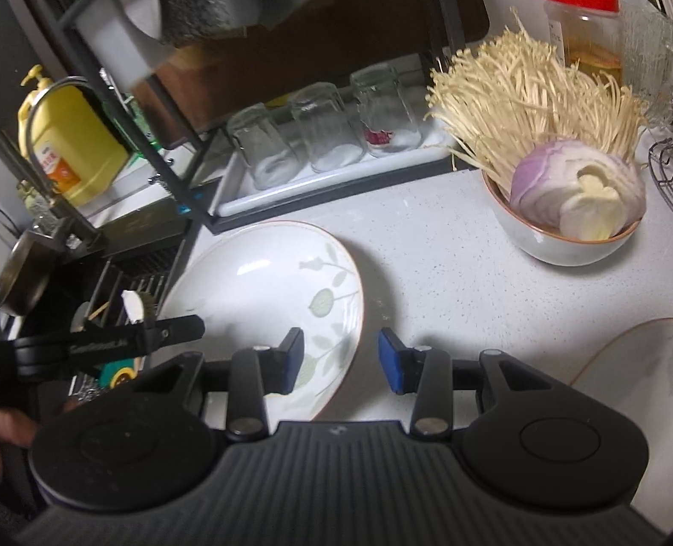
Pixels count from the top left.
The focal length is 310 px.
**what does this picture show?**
a black gripper with blue-tipped jaws is held over a white kitchen counter with dishes, food and a sink nearby.

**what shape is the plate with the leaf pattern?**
it's round.

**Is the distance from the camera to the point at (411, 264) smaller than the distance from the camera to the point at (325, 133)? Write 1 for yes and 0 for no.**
1

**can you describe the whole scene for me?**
it's a kitchen counter with a white leaf-patterned plate in the middle and a bowl holding thin pale mushrooms and a purple and white vegetable at the upper right. three clear glasses sit upside down on a white rack tray at the back, and there's a dark sink with a yellow pump bottle on the left. a black gripper with blue tips fills the bottom of the view.

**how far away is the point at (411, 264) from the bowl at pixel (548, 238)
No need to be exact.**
roughly 0.11 metres

